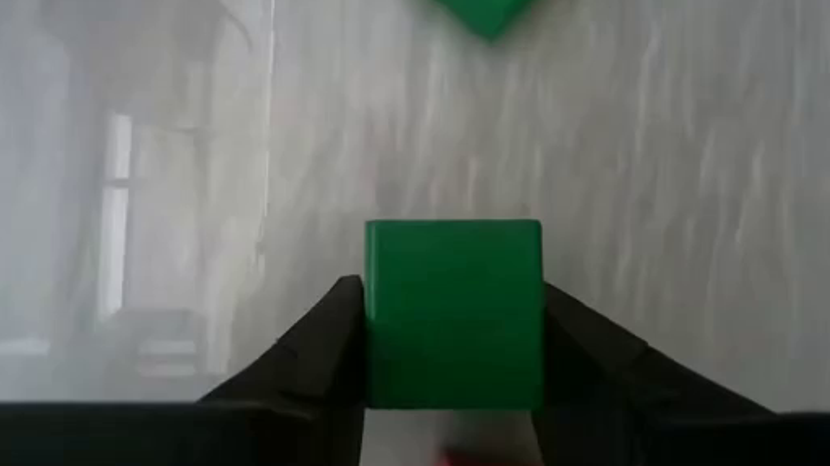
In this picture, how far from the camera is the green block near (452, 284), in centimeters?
Approximately 8.4cm
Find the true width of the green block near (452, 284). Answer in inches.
Approximately 1.1in
